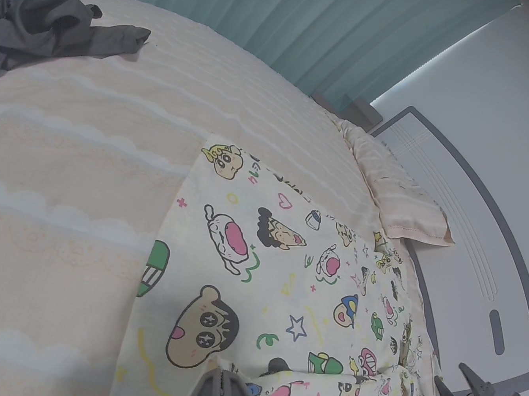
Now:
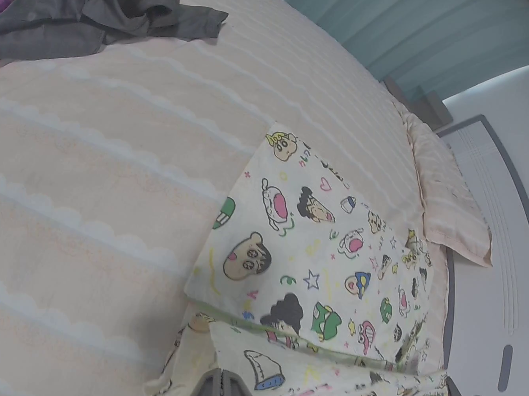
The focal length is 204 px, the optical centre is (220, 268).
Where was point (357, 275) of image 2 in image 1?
[345, 301]
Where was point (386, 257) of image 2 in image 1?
[364, 269]
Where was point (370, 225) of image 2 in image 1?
[341, 239]
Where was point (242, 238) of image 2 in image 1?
[188, 300]
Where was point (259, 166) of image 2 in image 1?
[198, 189]
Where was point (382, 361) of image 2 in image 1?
[388, 383]
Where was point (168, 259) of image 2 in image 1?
[72, 362]
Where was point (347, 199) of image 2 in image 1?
[311, 214]
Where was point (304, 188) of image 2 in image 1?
[261, 210]
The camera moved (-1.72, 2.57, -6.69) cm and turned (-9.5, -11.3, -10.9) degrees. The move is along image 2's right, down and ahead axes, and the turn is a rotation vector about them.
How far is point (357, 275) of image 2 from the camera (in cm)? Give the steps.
Same point in image 1: (345, 301)
Lens distortion: too large to triangulate
Estimated depth ≈ 25.2 cm
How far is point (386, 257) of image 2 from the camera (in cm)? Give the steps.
Same point in image 1: (364, 269)
Lens distortion: too large to triangulate
Estimated depth ≈ 29.4 cm
